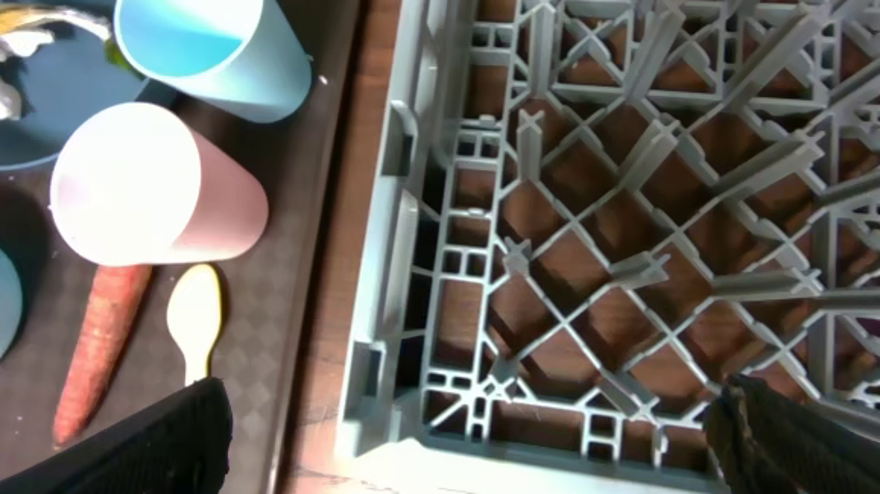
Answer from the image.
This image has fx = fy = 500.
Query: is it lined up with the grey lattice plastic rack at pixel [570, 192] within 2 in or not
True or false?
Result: False.
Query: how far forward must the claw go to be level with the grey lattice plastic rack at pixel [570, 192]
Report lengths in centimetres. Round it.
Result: That'd be 20 cm.
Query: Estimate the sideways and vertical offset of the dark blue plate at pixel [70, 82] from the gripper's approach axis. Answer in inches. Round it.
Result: To center the dark blue plate at pixel [70, 82] on the tool axis, the gripper moves 11 in to the left and 1 in up.
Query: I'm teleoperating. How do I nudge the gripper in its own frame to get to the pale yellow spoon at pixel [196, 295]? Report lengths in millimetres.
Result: It's 162 mm to the left, 83 mm down and 182 mm forward.
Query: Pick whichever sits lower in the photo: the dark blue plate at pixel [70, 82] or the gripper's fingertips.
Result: In the photo, the gripper's fingertips appear lower than the dark blue plate at pixel [70, 82].
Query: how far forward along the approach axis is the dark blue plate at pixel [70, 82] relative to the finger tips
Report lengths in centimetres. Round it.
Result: 27 cm forward.
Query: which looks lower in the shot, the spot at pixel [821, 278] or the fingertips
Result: In the shot, the fingertips appear lower than the spot at pixel [821, 278].
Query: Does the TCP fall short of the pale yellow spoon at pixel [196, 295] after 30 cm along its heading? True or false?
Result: False.
